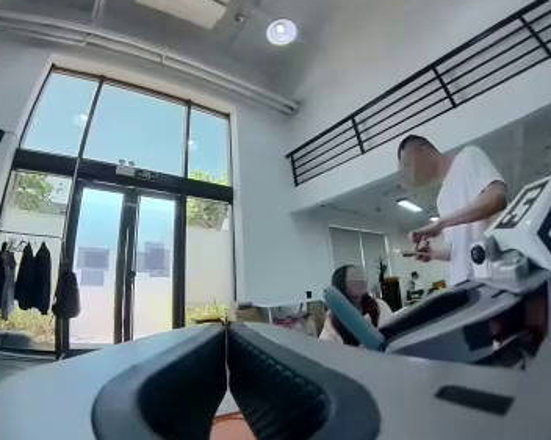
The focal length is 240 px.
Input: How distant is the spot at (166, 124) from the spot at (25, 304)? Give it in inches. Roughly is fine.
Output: Approximately 135 in.
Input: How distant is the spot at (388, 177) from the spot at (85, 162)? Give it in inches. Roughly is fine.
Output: Approximately 174 in.
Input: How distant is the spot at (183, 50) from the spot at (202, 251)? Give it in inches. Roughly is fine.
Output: Approximately 149 in.
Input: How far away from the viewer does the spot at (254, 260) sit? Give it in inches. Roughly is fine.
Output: 151 in, roughly.
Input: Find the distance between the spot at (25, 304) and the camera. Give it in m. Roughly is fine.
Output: Depth: 1.55 m.
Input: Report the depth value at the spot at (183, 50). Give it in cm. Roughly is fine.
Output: I'd say 367 cm.
